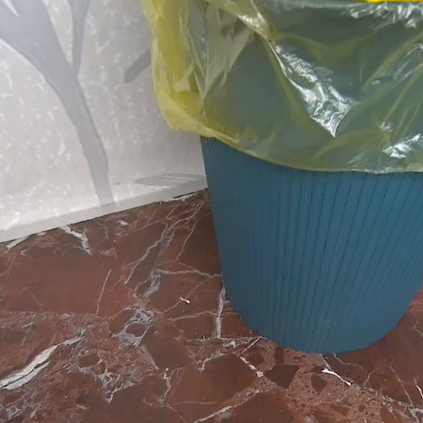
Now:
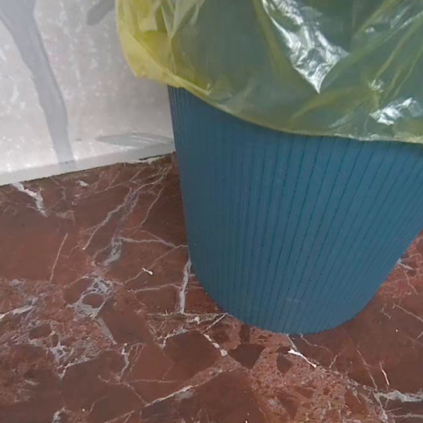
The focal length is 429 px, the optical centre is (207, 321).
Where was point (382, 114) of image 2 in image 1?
[394, 149]
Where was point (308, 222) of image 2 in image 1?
[333, 247]
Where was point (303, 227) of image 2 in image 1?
[329, 252]
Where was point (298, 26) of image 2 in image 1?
[313, 83]
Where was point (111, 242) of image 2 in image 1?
[151, 274]
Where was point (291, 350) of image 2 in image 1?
[324, 370]
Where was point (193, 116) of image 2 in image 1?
[224, 160]
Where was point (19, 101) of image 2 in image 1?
[65, 153]
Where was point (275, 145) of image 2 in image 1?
[298, 182]
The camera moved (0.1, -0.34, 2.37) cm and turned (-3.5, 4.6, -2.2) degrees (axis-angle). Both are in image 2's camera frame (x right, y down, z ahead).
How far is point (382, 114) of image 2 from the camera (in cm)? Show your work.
Match in image 1: (394, 149)
Lens distortion: small, but non-square pixels can throw off triangulation
Depth: about 18.4 cm
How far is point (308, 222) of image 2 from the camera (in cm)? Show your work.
Match in image 1: (333, 247)
Lens distortion: small, but non-square pixels can throw off triangulation
Depth: about 26.5 cm
